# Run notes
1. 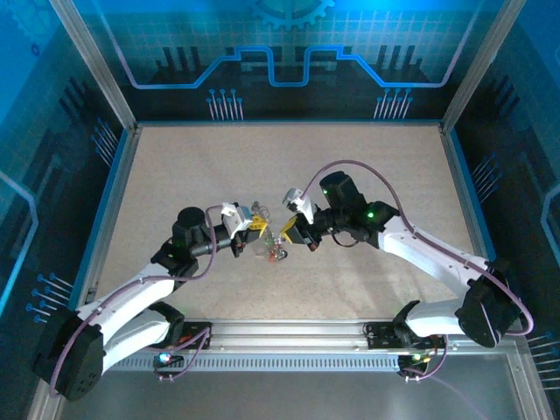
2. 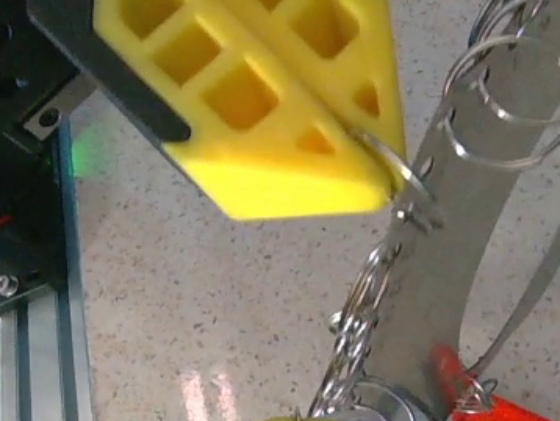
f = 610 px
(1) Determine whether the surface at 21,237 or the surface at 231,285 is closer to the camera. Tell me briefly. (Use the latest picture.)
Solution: I'd say the surface at 231,285.
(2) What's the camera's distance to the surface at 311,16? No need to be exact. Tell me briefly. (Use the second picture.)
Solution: It's 0.11 m away.
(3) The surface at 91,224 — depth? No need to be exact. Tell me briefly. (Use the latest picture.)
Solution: About 0.40 m from the camera.
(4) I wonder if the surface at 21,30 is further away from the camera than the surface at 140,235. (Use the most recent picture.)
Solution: no
